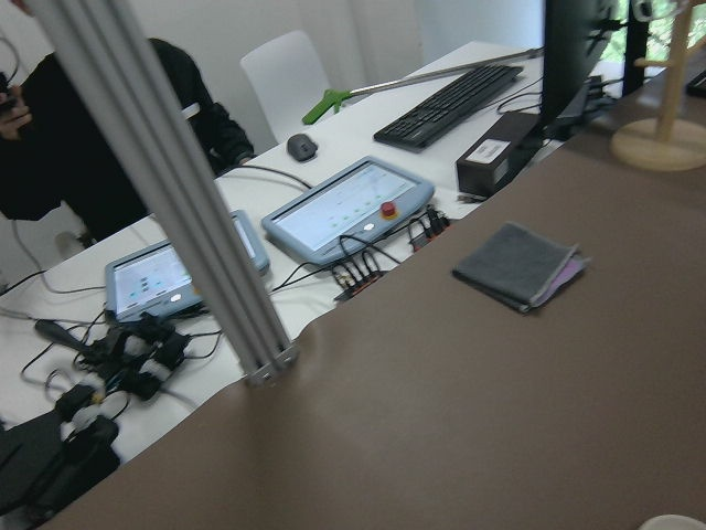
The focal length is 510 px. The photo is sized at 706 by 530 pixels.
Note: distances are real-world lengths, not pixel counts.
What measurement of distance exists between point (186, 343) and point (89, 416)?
0.163 m

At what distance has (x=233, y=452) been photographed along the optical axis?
565mm

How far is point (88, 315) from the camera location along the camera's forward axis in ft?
2.941

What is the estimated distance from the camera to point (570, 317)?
569 millimetres

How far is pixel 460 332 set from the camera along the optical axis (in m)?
0.594

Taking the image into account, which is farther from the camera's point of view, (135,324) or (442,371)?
(135,324)

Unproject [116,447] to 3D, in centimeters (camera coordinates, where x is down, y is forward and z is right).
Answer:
(24.5, 69.8, -32.3)

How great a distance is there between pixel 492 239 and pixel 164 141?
1.397 feet

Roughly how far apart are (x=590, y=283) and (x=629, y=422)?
170 millimetres

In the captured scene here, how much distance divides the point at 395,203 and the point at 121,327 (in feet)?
1.569

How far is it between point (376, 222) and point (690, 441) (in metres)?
0.537

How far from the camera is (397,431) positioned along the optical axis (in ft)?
1.759

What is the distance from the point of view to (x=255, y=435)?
57.3 centimetres

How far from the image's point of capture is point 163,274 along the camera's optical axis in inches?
35.04

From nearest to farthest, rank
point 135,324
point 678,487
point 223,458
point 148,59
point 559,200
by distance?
point 148,59 → point 678,487 → point 223,458 → point 559,200 → point 135,324

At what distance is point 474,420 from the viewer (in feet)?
1.710

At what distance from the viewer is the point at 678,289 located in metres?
0.558

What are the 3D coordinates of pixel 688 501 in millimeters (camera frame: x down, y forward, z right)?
(196, 427, 281)

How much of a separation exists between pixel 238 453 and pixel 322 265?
0.355 metres

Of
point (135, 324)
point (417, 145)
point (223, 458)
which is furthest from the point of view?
point (417, 145)

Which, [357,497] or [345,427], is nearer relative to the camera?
[357,497]

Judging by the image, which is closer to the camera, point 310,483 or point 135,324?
point 310,483

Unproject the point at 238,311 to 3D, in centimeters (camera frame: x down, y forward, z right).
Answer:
(4.7, 55.5, -12.4)
